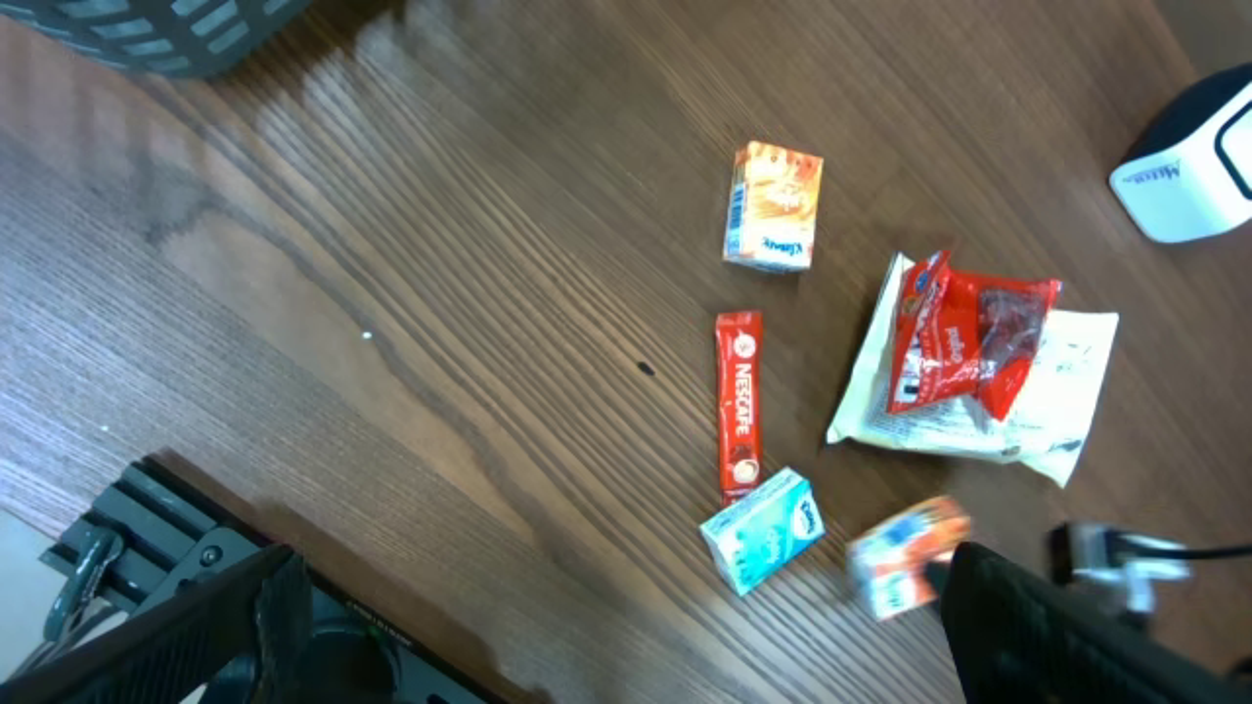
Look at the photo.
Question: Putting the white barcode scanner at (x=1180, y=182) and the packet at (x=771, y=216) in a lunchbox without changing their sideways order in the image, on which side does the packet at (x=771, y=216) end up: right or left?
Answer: left

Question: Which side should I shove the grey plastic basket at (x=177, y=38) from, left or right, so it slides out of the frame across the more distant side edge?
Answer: left

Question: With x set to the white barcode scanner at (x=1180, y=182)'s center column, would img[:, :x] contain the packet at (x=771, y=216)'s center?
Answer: yes

